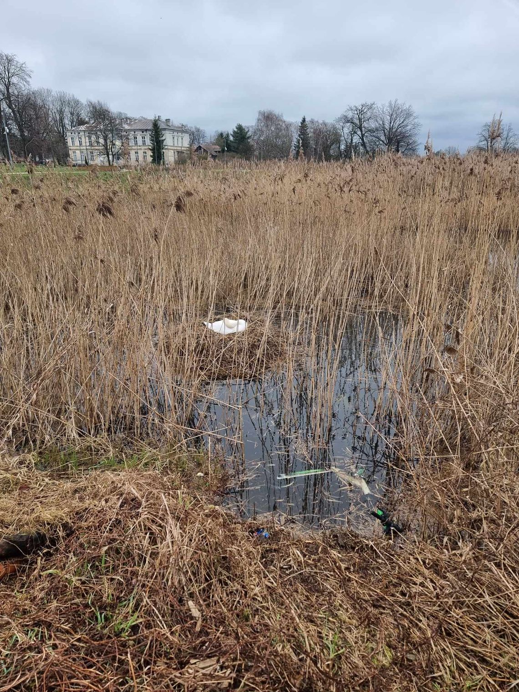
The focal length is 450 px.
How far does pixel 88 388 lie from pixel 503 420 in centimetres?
222

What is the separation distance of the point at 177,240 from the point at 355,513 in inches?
155

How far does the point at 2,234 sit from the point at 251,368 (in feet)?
9.72

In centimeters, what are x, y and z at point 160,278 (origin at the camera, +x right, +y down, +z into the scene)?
(-68, -46, 305)

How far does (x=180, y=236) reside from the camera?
480 centimetres

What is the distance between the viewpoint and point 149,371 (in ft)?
9.73

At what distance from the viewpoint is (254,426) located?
2.90 m

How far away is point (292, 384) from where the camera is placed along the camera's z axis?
2803 mm

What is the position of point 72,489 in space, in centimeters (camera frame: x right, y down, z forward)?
(-85, 65, 202)

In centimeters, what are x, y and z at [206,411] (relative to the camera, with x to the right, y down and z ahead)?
(-35, 44, 297)

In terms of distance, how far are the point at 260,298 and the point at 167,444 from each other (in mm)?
2604

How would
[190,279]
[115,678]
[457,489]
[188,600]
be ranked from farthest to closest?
[190,279] > [457,489] > [188,600] > [115,678]

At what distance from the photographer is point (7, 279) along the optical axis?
356 centimetres

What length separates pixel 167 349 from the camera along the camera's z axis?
11.5 feet

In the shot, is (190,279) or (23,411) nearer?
(23,411)

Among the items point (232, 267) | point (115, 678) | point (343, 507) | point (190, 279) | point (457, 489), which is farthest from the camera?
point (232, 267)

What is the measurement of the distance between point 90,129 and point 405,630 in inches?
586

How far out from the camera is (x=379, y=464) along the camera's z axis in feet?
8.34

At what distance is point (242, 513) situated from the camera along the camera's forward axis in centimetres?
215

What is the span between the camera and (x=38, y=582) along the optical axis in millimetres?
1523

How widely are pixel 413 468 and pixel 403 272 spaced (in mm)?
1998

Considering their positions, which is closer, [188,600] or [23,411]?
[188,600]

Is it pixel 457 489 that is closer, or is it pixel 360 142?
pixel 457 489
